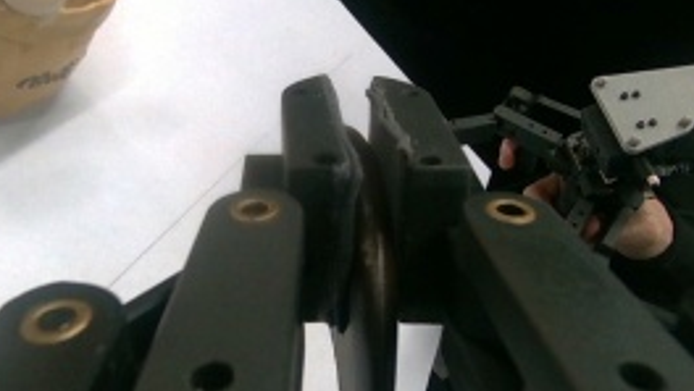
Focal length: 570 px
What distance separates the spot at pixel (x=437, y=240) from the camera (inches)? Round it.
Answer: Depth: 3in.
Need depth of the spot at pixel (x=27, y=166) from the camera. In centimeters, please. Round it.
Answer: 27cm from the camera.
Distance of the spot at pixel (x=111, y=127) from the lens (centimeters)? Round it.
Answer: It's 31cm away.
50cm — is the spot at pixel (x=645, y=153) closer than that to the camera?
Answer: Yes
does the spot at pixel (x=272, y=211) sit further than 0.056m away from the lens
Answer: Yes
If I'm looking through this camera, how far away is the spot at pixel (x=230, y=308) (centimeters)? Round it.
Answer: Around 6cm.
